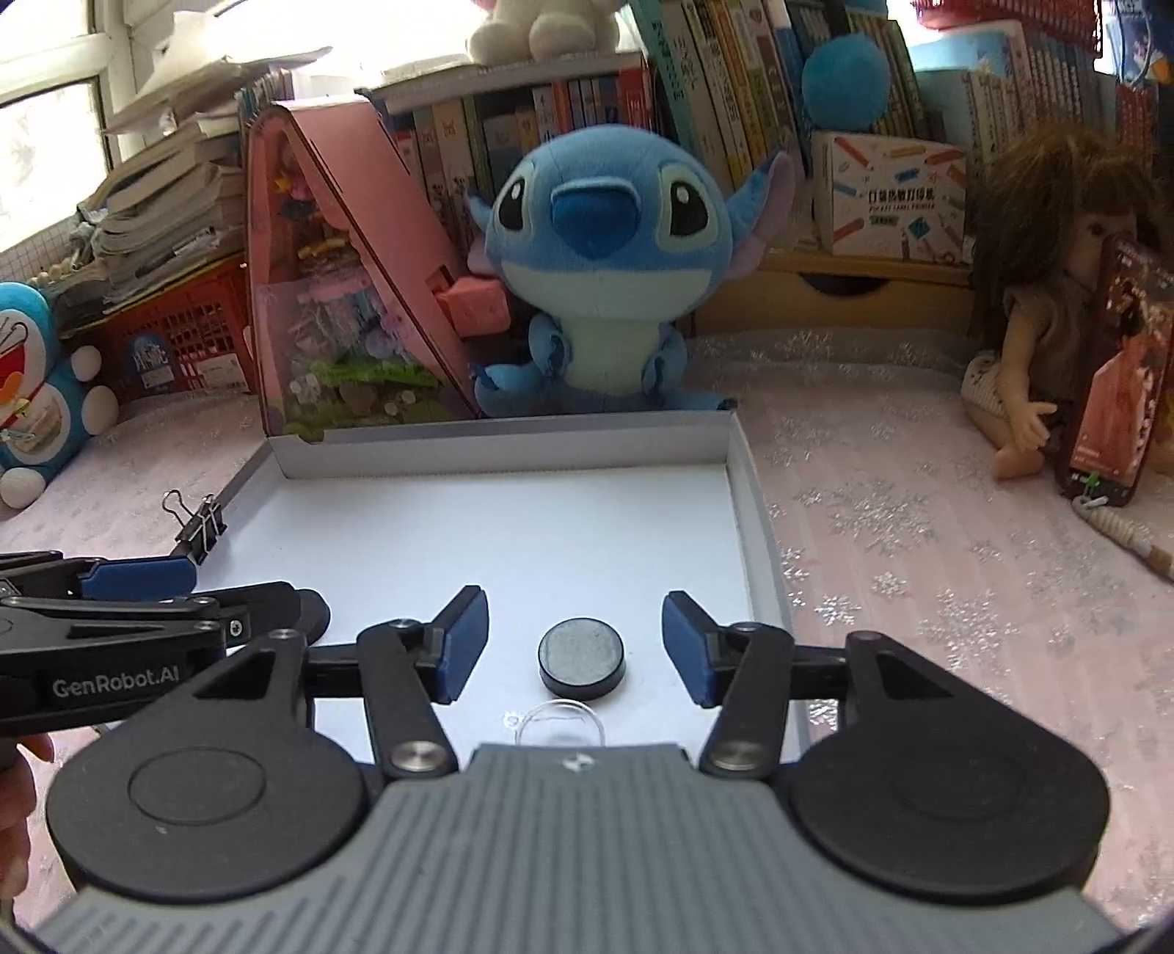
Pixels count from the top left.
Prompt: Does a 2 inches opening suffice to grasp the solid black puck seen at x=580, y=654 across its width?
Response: Yes

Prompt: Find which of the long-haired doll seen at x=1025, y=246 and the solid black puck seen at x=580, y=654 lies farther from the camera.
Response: Looks like the long-haired doll.

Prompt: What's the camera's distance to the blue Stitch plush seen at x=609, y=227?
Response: Looks like 26.4 centimetres.

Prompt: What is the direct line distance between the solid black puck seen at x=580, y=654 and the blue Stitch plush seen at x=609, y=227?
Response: It comes to 20.6 centimetres.

